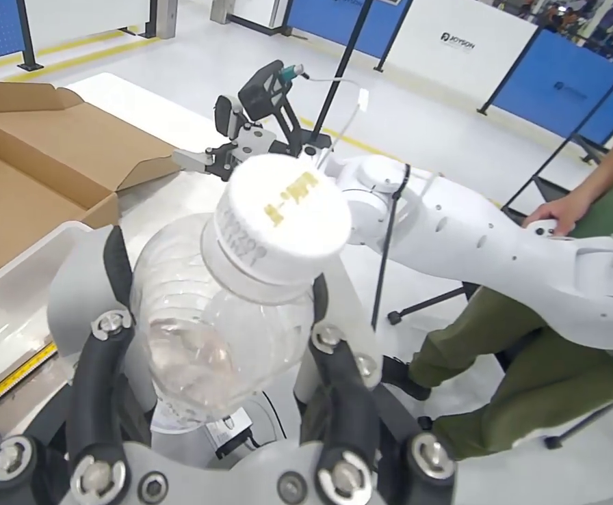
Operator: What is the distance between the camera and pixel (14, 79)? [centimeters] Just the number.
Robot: 187.2
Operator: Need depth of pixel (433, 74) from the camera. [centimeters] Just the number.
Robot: 465.1
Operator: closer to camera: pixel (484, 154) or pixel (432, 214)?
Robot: pixel (432, 214)
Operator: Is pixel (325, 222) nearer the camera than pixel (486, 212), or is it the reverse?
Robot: pixel (325, 222)
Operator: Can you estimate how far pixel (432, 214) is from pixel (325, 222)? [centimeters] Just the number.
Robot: 34.4
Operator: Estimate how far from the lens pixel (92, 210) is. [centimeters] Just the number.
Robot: 40.8
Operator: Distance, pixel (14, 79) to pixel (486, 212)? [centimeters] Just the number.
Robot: 291.0
